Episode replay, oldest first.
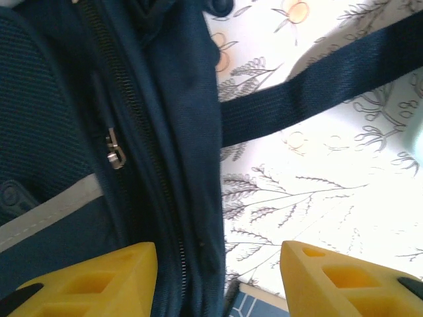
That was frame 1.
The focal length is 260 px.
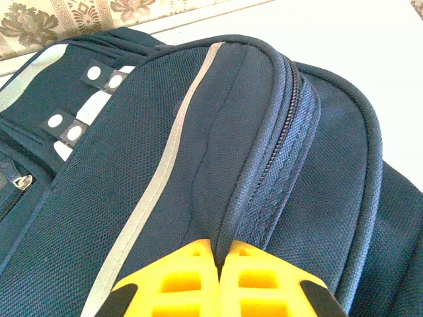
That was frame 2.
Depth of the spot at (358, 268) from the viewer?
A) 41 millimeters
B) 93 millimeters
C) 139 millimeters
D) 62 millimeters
B
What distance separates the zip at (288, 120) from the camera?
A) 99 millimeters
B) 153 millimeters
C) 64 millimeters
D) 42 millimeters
A
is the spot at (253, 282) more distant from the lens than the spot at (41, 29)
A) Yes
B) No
B
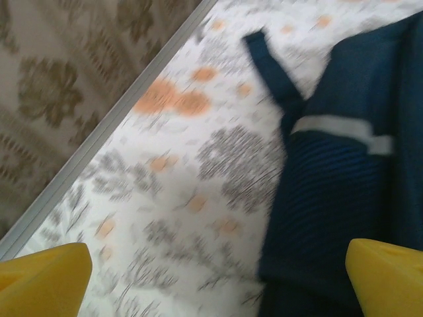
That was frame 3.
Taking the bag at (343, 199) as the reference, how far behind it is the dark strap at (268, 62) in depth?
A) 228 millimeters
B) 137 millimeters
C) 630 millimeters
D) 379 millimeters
B
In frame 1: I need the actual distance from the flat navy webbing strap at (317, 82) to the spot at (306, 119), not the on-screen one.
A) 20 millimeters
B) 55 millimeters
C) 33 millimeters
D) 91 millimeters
A
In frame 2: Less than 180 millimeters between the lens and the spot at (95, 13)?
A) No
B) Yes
A
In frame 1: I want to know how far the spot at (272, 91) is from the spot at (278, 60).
17 millimeters.
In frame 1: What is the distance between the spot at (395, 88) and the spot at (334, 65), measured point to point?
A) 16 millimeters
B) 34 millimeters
B
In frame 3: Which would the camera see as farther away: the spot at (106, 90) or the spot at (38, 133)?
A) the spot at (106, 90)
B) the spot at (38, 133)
A
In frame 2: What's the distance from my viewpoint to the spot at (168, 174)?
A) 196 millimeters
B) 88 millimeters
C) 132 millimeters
C
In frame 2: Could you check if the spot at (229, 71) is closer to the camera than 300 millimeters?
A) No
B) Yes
B
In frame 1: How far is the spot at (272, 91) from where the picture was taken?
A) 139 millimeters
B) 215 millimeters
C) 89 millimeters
A
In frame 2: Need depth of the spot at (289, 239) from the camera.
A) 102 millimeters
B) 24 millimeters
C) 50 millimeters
A
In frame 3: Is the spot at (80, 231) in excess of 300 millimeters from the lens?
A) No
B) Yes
A
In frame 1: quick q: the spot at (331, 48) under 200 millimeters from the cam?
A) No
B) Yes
B
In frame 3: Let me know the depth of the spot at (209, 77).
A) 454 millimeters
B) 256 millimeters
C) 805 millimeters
B
